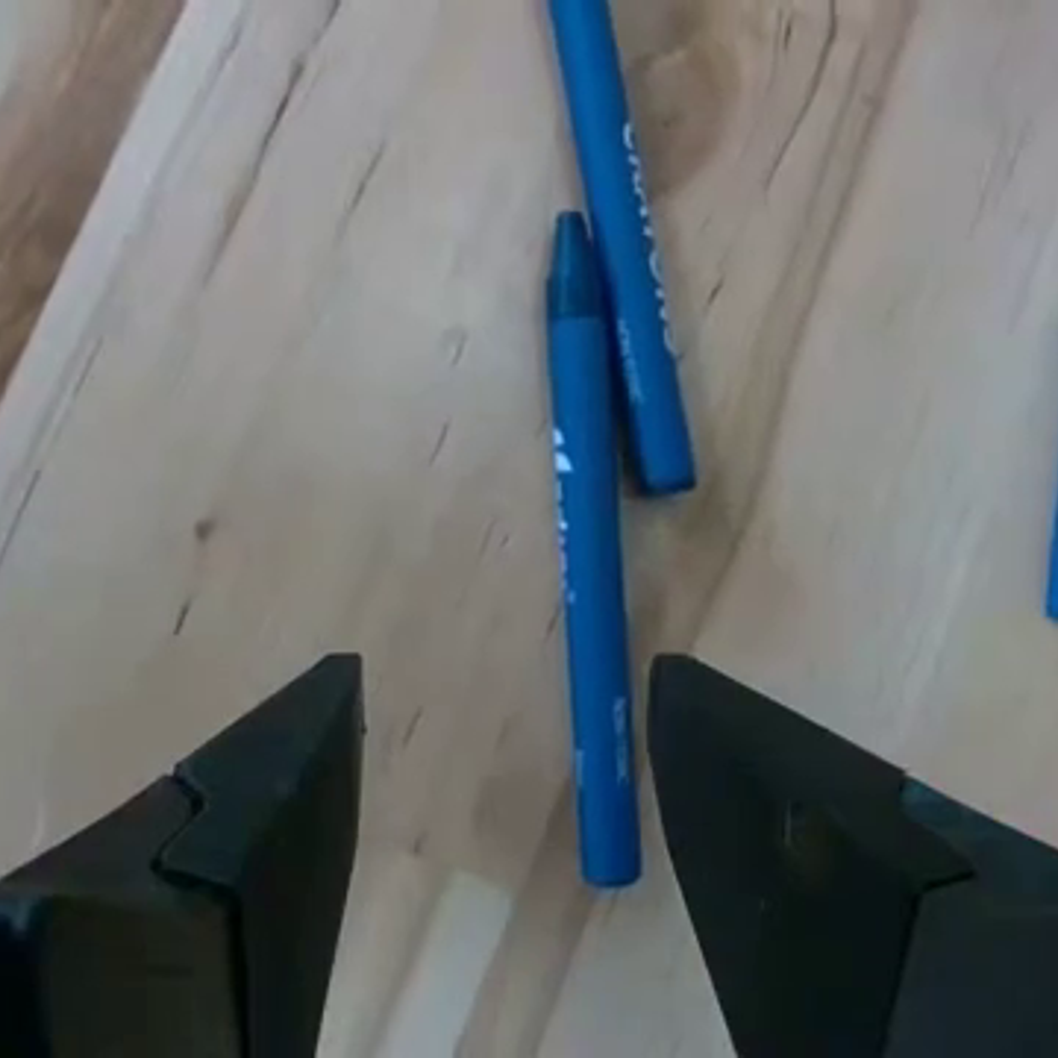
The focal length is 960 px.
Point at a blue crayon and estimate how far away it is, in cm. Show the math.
Location: (577, 298)
Endpoints: (573, 212), (608, 885)
Size in pixels = √((608 - 573)² + (885 - 212)²) = 674 px
Real size ≈ 9.0 cm
Depth = focal length · real size / size in pixels = 960 · 9.0 / 674 = 12.8 cm
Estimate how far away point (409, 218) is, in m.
0.131
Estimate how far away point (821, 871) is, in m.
0.070
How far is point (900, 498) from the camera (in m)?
0.138
